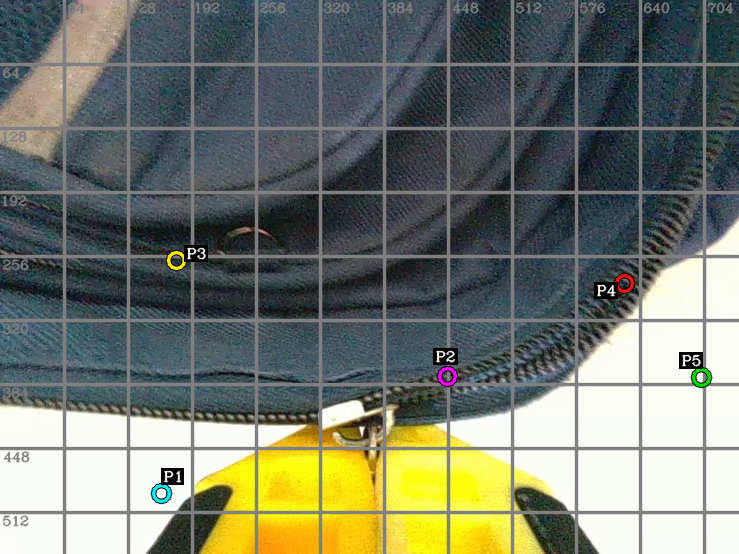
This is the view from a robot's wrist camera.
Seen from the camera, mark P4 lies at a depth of 0.101 meters.
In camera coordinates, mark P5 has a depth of 0.161 meters.
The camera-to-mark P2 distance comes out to 0.091 meters.
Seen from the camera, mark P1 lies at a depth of 0.155 meters.
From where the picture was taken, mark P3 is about 0.116 meters away.
